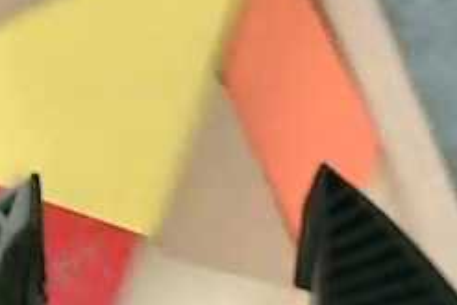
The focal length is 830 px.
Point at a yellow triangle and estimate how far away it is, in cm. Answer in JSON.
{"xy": [82, 91], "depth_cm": 16.2}
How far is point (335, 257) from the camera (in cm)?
10.5
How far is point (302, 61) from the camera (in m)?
0.166
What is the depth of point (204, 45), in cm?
16.3
